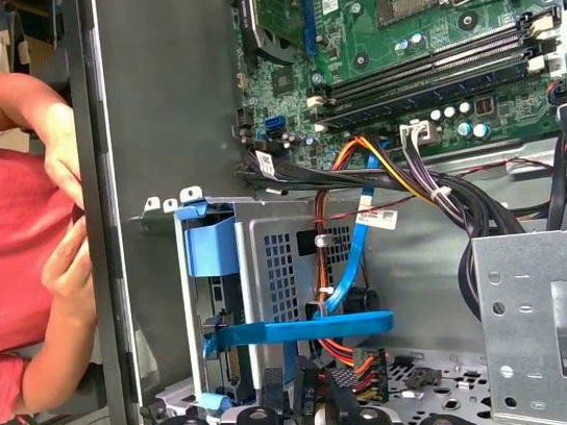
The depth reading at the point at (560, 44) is 23.7 cm.
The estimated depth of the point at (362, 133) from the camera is 30.1 cm.
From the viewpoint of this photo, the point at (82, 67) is 25.0 cm away.
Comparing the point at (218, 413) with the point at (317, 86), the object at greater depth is the point at (317, 86).
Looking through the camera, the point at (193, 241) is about 22.2 cm away.
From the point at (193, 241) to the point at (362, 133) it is 15.0 cm.
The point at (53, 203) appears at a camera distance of 69.3 cm.
